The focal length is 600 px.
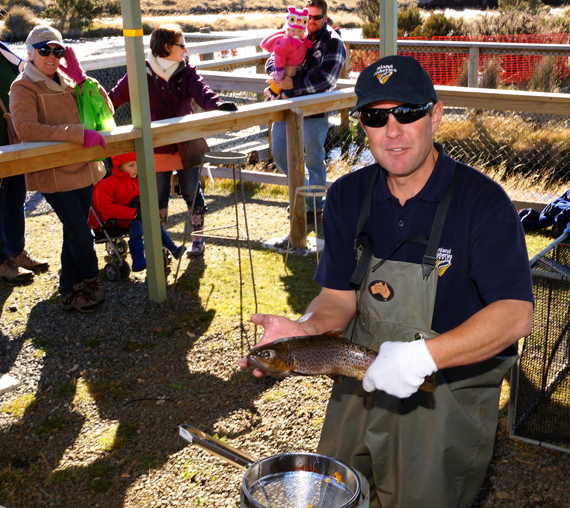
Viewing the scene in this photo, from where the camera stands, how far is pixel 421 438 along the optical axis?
210cm

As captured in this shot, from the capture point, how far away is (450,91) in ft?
19.2

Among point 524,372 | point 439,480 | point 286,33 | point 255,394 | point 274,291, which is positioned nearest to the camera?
point 439,480

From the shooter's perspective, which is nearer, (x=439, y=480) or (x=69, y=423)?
(x=439, y=480)

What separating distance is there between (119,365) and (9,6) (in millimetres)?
26202

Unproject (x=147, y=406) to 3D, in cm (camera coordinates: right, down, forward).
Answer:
(-88, 98, 388)

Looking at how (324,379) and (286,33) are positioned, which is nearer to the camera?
(324,379)

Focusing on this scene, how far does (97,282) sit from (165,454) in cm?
220

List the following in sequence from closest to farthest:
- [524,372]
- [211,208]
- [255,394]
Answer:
[524,372] < [255,394] < [211,208]

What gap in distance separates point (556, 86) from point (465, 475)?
12.0 metres

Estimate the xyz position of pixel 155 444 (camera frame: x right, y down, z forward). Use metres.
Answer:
(-0.76, 1.11, 3.52)

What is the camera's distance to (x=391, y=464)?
7.21 feet

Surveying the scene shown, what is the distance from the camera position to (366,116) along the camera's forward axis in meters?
2.17

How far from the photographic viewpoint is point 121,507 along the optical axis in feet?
10.0

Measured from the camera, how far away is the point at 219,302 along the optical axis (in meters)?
5.25

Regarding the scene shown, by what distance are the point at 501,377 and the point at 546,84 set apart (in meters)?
12.0

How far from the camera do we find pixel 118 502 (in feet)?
10.1

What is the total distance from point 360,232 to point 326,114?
183 inches

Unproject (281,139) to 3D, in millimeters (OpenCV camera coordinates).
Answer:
(-39, -1249, 6566)

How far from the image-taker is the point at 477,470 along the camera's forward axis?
85.0 inches

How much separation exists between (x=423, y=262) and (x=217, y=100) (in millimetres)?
3877

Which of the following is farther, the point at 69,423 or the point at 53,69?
the point at 53,69

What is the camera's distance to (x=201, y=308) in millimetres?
5117
